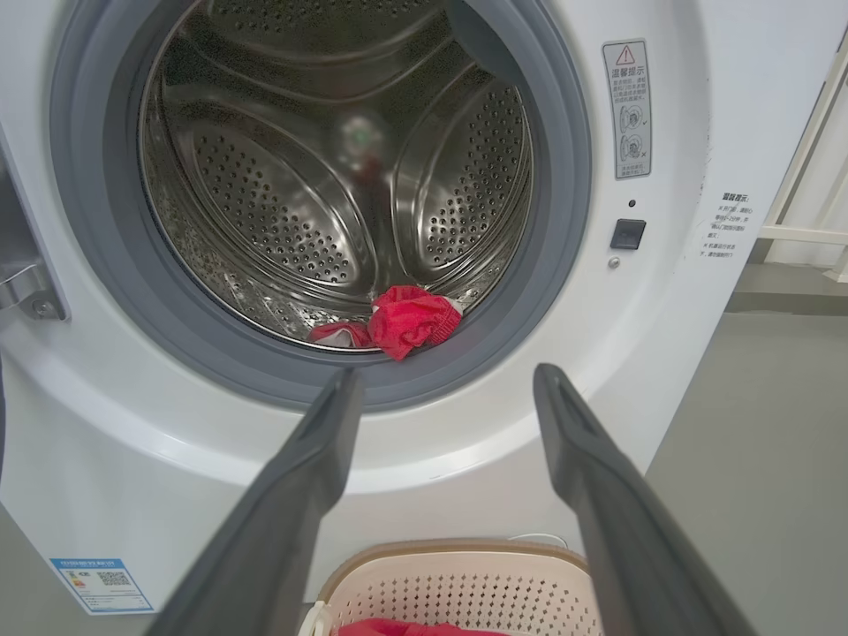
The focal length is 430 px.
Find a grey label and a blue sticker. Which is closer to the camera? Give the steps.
Grey label: pixel (628, 108), depth: about 27.0 cm
Blue sticker: pixel (101, 585), depth: about 43.0 cm
Comparison: 27.0 < 43.0
Closer: grey label
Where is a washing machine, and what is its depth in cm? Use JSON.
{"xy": [730, 124], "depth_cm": 26.5}
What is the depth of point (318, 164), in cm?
59.8
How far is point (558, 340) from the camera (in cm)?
36.2
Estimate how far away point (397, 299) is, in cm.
41.7
